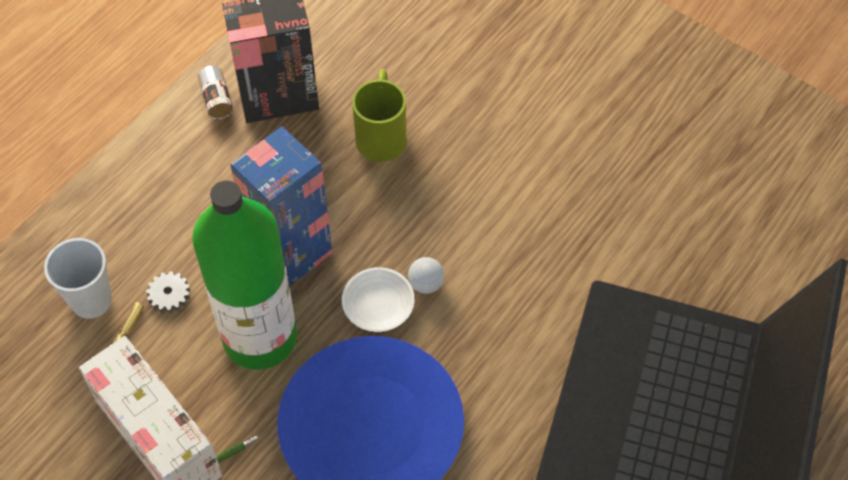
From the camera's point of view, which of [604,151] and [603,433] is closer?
[603,433]

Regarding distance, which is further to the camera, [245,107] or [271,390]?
[245,107]

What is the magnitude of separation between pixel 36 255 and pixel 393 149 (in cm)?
45.4

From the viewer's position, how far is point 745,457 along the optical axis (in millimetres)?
1461

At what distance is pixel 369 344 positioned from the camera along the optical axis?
156.8 centimetres

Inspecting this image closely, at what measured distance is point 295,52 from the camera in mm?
1645

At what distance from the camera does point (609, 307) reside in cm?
159.6

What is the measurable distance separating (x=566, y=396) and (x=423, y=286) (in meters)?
0.209

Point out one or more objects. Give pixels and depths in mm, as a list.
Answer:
- ball [426,275]: 1586 mm
- bowl [378,299]: 1611 mm

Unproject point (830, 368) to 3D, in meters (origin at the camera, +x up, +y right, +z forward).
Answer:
(-0.148, 0.468, 1.569)

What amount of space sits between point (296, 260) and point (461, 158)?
0.266 metres

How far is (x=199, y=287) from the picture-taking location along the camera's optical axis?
5.330 feet

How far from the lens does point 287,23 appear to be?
63.62 inches

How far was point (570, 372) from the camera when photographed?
1.554 meters

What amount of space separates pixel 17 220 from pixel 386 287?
1.124 m

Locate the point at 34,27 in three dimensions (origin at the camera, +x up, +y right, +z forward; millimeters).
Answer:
(425, -779, 2722)

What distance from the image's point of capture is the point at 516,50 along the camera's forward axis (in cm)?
180.3
